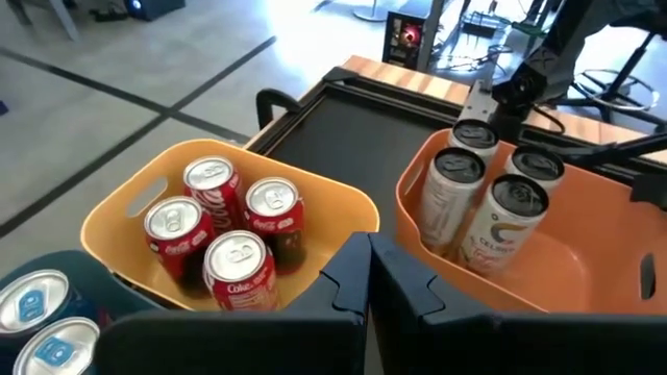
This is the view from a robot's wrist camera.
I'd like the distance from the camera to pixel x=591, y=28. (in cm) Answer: About 46.9 centimetres.
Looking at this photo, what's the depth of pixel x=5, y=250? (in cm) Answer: 140.8 centimetres.
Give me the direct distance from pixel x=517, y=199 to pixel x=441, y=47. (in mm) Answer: 2391 millimetres
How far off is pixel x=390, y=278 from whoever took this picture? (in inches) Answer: 3.0 inches.
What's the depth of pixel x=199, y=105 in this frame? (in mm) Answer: 2163 millimetres or so.
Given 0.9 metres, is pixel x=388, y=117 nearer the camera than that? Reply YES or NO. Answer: YES
